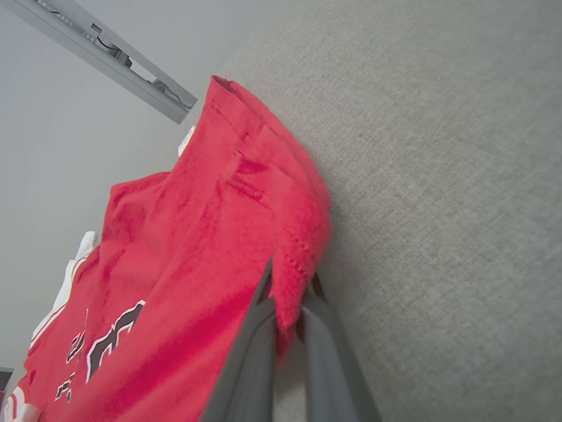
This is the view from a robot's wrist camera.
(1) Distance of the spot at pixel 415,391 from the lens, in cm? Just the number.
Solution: 8.2
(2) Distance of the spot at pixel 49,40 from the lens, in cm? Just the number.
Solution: 47.0
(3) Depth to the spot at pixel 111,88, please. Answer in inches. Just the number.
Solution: 21.4
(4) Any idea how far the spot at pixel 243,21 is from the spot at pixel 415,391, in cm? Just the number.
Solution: 63.9
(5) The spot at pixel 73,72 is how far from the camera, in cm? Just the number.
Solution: 50.6
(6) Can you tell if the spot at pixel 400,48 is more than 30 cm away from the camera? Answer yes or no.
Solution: no
